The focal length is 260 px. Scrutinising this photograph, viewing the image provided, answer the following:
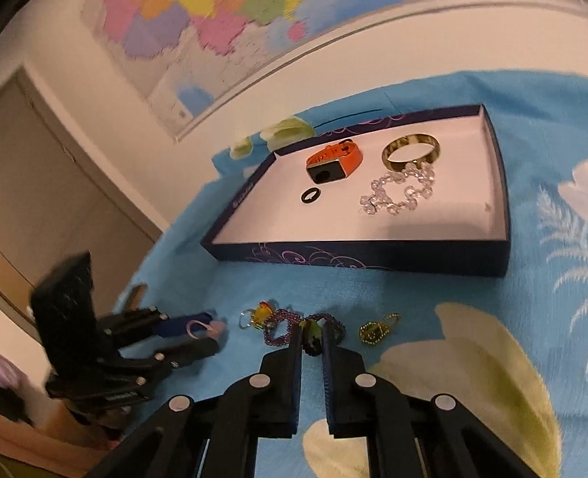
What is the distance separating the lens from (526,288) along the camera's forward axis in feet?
0.318

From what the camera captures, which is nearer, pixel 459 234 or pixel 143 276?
pixel 459 234

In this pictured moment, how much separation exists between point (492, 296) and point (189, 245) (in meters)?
0.398

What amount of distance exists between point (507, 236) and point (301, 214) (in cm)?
19.8

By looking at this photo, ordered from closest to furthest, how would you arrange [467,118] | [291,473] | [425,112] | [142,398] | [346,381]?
[346,381], [291,473], [142,398], [467,118], [425,112]

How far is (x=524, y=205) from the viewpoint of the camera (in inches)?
5.02

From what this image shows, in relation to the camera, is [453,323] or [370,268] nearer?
[453,323]

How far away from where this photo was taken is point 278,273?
22.6 centimetres

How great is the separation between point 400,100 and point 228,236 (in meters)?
0.287

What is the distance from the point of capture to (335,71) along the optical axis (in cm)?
33.0

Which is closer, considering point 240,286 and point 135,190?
point 240,286

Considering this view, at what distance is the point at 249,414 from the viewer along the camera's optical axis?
5.8cm

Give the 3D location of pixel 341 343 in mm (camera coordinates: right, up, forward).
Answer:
(28, -63, 146)

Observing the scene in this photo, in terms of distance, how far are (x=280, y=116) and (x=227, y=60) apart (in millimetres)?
158

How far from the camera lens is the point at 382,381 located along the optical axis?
7.0 cm

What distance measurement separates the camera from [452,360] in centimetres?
10.1

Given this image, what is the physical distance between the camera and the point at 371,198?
0.217m

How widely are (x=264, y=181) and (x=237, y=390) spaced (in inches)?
12.60

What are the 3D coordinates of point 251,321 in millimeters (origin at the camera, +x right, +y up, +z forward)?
(-36, -67, 203)

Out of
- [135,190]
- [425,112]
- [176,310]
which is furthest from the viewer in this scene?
[135,190]

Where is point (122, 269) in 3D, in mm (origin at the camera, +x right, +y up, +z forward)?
(-918, -134, 1155)

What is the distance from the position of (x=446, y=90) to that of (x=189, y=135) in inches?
24.04

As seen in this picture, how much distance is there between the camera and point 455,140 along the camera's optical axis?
0.696 feet
